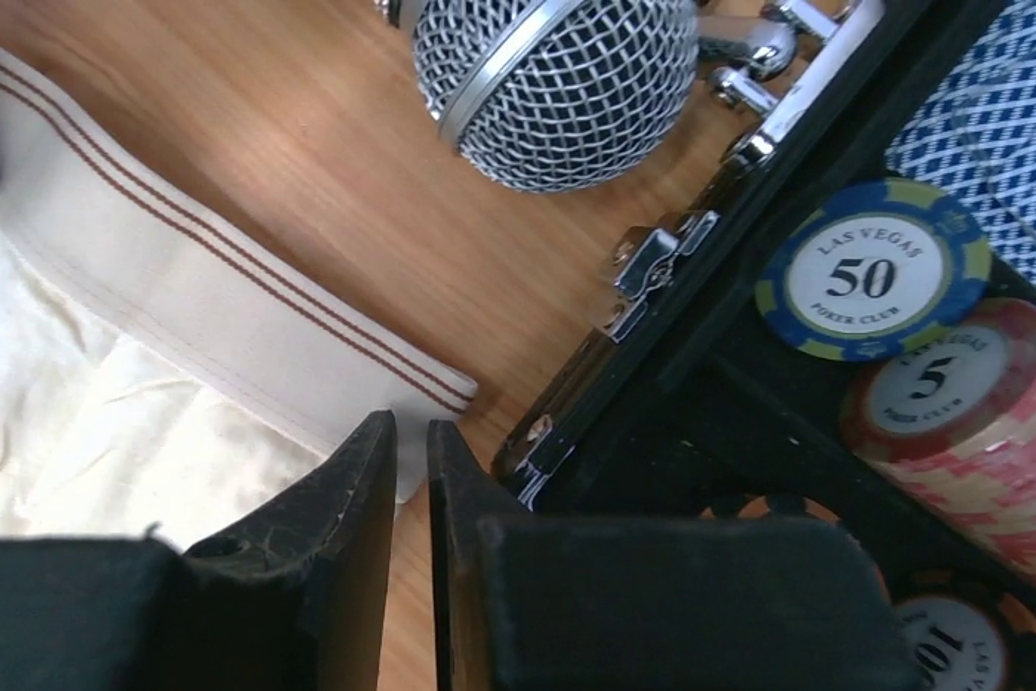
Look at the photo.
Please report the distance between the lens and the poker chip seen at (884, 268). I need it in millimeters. approximately 124 mm
